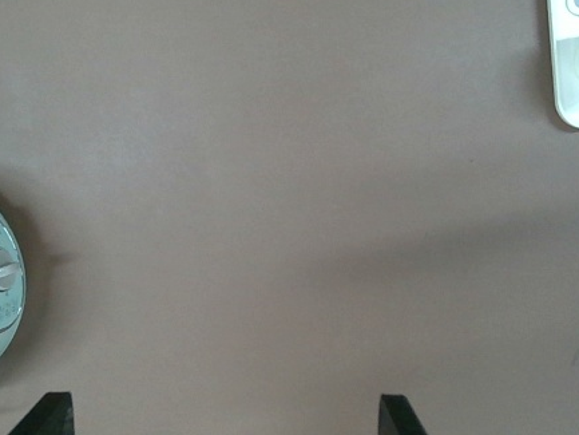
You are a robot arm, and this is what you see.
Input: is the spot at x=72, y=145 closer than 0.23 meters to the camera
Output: no
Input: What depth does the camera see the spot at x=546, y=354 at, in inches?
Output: about 23.7 inches
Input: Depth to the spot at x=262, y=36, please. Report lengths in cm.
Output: about 54.6 centimeters
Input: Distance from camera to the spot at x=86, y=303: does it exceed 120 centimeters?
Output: no
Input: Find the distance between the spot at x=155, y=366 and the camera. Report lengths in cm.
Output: about 57.9 centimeters
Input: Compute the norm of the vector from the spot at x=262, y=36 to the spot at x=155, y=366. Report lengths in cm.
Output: about 38.1 centimeters
